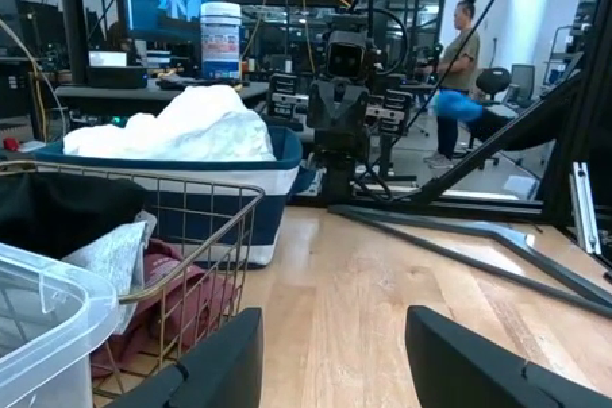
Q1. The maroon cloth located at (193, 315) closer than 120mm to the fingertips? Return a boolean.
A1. False

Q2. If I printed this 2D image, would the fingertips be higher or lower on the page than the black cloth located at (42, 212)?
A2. Lower.

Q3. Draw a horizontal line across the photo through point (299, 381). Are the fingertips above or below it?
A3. Above.

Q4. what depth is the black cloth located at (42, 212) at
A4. About 345mm.

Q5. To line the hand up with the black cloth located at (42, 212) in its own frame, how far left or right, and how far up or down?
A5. 209mm to the left, 38mm down.

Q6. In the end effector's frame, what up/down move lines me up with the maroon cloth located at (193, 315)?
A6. 119mm down.

